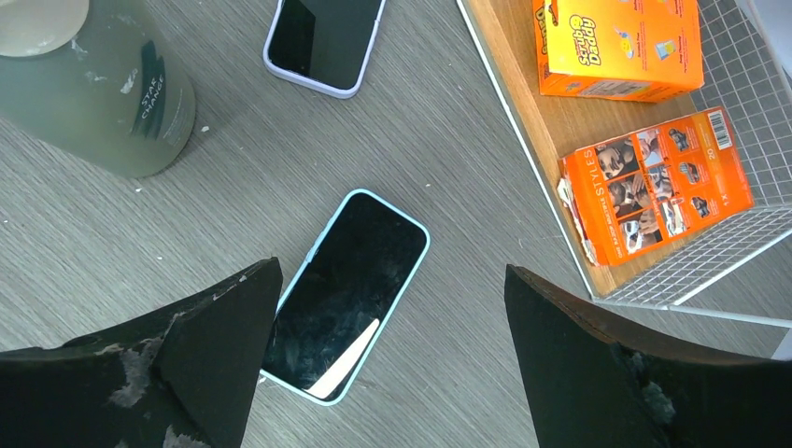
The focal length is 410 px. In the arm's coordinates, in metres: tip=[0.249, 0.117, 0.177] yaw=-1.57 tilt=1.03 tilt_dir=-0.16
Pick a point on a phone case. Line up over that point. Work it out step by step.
Phone case: at (356, 191)
Where the gripper would land: (341, 273)
Offset right in the picture ~ 0.010 m
Offset up in the picture ~ 0.061 m
Picture right, in the arm's axes = (cos(yaw), sin(yaw)) = (cos(-1.57), sin(-1.57)) = (0.001, -1.000)
Picture up, in the arm's axes = (-sin(yaw), cos(yaw)) = (1.000, 0.001)
Move = offset right * picture right + offset up * picture up = 0.010 * (0.001, -1.000) + 0.061 * (1.000, 0.001) = (0.061, -0.010) m
Target = tip + move = (0.249, 0.117) + (0.061, -0.010) = (0.310, 0.107) m
Distance to move = sqrt(0.061**2 + (-0.010)**2) = 0.062 m
Lined up before the move (within 0.02 m)? 0.062 >= 0.02, so no
